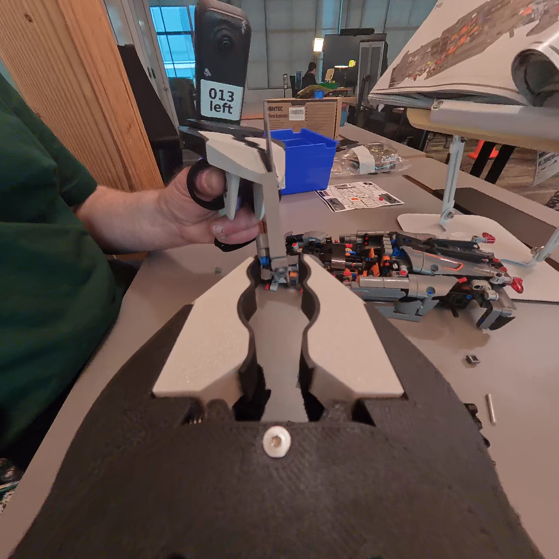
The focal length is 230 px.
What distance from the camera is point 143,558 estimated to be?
0.036 meters

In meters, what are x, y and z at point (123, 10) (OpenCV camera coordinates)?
(-2.307, -3.976, 3.464)

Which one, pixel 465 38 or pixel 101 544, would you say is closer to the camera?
pixel 101 544

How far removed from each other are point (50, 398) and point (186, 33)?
23.649ft

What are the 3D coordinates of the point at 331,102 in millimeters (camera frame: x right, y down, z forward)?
(184, -629, 833)

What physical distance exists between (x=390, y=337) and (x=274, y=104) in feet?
3.501

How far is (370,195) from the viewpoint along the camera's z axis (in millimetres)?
539

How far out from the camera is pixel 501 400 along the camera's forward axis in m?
0.195

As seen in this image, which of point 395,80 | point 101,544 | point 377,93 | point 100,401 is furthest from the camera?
point 377,93

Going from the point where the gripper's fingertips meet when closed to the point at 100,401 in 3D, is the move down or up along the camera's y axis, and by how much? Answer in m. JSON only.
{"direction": "down", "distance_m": 0.046}

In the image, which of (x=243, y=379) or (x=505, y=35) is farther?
(x=505, y=35)

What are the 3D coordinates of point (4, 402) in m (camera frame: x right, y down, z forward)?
(-0.210, 0.094, 0.179)

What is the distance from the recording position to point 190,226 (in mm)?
282

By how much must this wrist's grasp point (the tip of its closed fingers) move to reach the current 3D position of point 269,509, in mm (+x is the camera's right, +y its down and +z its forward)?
(-2, 55, -112)

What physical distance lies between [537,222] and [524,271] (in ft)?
0.642

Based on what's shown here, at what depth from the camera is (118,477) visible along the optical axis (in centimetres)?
4.4

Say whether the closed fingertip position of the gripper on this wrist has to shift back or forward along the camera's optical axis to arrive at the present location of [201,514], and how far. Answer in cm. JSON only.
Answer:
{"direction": "back", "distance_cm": 11.2}

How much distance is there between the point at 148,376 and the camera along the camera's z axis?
66mm

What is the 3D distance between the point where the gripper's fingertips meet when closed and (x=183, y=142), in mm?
126

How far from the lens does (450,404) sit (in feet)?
0.198

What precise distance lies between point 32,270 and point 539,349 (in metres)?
0.487

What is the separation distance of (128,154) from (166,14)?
6704mm

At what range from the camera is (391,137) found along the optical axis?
232.2 centimetres

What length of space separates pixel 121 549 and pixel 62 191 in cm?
42.5

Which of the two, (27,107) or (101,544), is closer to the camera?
(101,544)

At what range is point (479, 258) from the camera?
250mm

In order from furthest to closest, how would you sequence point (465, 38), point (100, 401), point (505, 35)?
point (465, 38)
point (505, 35)
point (100, 401)
